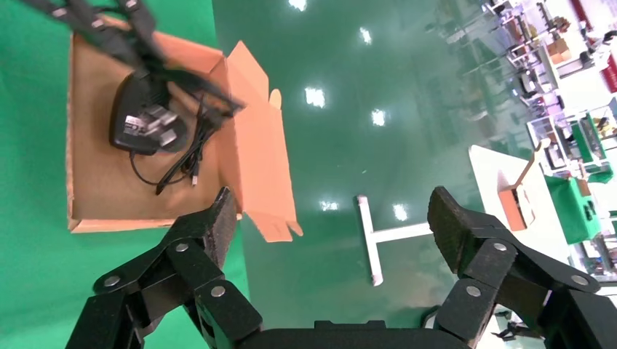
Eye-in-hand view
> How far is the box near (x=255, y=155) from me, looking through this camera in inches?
20.0 inches
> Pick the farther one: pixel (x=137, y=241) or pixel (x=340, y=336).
pixel (x=137, y=241)
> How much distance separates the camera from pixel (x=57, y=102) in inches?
13.6 inches
